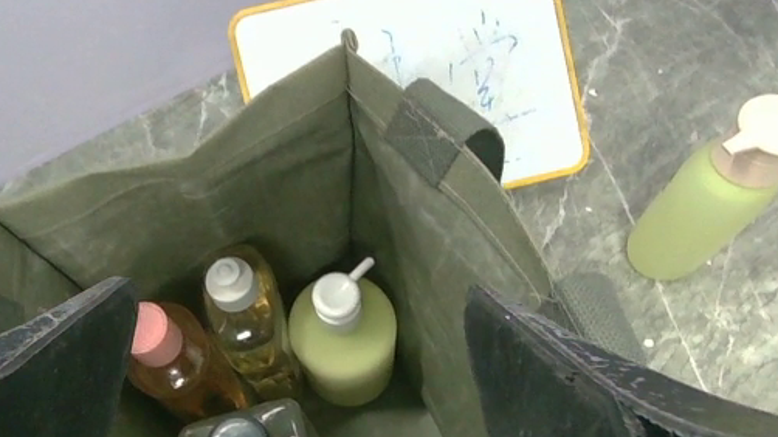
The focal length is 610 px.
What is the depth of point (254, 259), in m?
0.420
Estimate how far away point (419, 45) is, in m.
0.549
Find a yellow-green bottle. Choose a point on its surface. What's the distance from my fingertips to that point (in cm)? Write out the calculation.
Where the fingertips would meet: at (308, 294), depth ≈ 14.9 cm
Yellow-green bottle: at (733, 175), depth ≈ 41.0 cm
Ahead = object depth − fingertip depth = 41.0 − 14.9 = 26.1 cm
Right of the fingertips ≈ 29.2 cm
Down from the fingertips ≈ -4.7 cm
Total distance = √(ahead² + right² + down²) = √(26.1² + 29.2² + (-4.7)²) = 39.4 cm
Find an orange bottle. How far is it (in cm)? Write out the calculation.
Pixel: (175, 368)
Edge pixels: (143, 391), (210, 343)
Span in the image = √((210 − 143)² + (391 − 343)²) = 82 px
Actual span ≈ 4.9 cm
Distance = focal length × actual span ÷ span in the image = 610 × 4.9 ÷ 82 = 36.5 cm
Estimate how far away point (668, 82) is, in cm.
62.5
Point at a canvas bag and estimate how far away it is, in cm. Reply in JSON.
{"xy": [341, 168], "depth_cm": 39.0}
